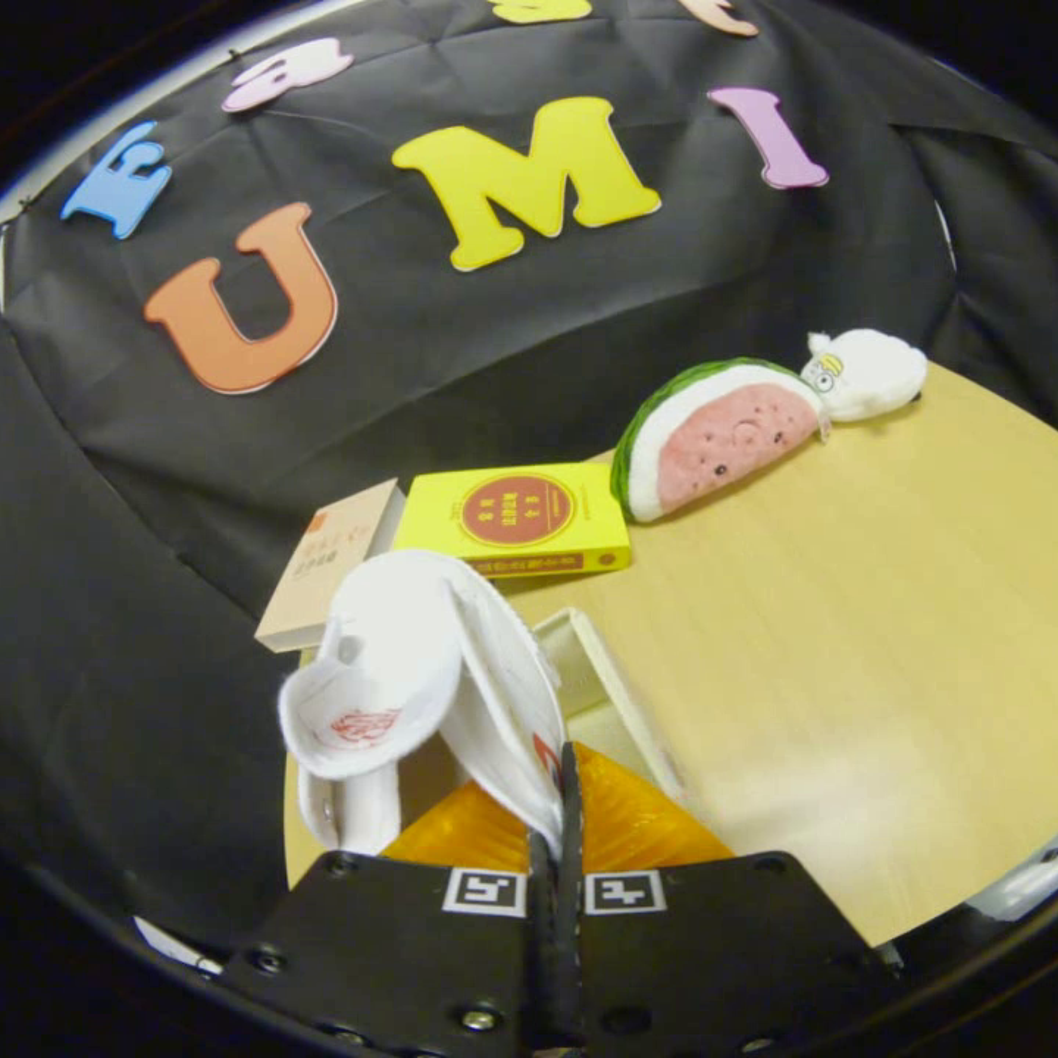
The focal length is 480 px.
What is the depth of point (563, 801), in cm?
10.6
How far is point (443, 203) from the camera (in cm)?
51.0
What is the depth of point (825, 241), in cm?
63.8
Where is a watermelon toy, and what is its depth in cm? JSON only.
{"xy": [731, 413], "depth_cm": 50.8}
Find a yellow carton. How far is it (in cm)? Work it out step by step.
Location: (529, 519)
Opposite edges: (399, 529), (622, 514)
Size in the image = √((622 - 399)² + (529 - 514)²) = 224 px
Real size ≈ 26.1 cm
Distance = focal length × real size / size in the image = 480 × 26.1 / 224 = 55.9 cm
